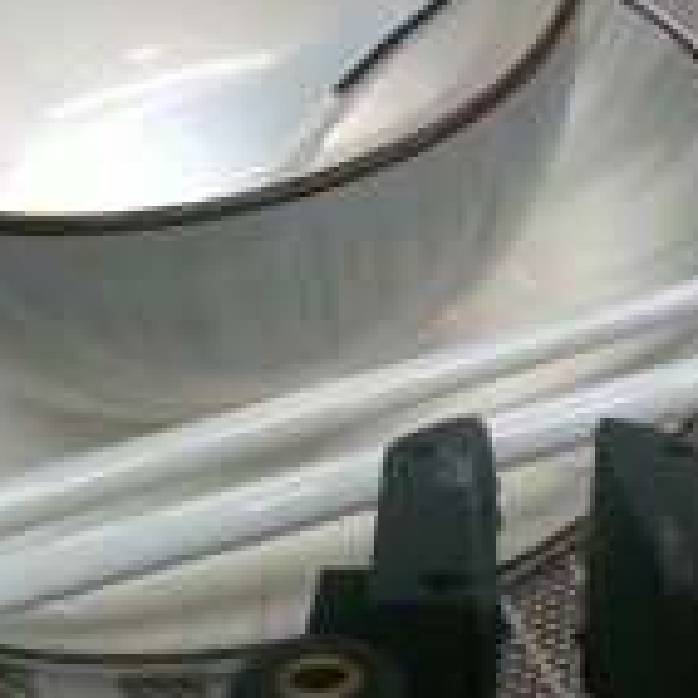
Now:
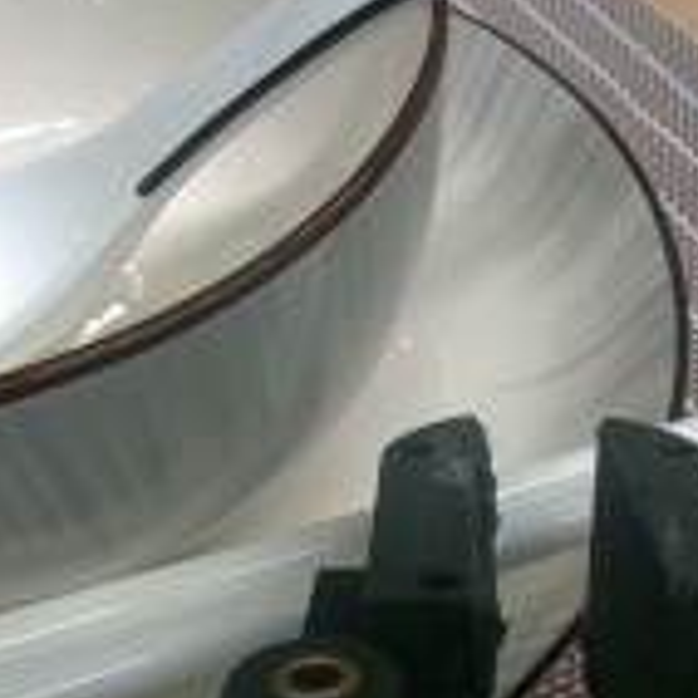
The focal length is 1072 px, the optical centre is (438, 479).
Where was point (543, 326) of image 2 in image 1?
[644, 223]
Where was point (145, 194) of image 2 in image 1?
[340, 93]
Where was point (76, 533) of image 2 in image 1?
[318, 326]
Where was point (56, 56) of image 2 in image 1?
[240, 2]
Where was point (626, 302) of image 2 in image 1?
out of view
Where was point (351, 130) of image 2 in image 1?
[489, 53]
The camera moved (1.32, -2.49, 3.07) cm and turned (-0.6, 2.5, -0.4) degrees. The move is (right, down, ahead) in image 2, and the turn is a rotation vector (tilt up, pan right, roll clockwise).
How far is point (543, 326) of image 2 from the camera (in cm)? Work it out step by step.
In image 1: (644, 223)
Lens distortion: small
Without the rotation = (644, 223) rotated by (0.6, -2.5, 0.4) degrees = (598, 214)
Shift in y = 214 − 326 = -112 px
Pixels from centre = 214 − 479 = -265 px
Depth = (focal length × move down − pixels from centre × move ahead) / shift = (1072 × (-2.49) − (-265) × 3.07) / (-112) = (-2669.28 − (-813.55)) / (-112) = -1855.73 / (-112) = 16.6 cm
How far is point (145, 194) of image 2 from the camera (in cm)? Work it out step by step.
In image 1: (340, 93)
Lens distortion: small
Without the rotation = (340, 93) rotated by (0.6, -2.5, 0.4) degrees = (295, 77)
Shift in x = 295 − 145 = 150 px
Pixels from centre = 295 − 438 = -143 px
Depth = (focal length × move right − pixels from centre × move ahead) / shift = (1072 × 1.32 − (-143) × 3.07) / 150 = (1415.04 − (-439.01)) / 150 = 1854.05 / 150 = 12.4 cm
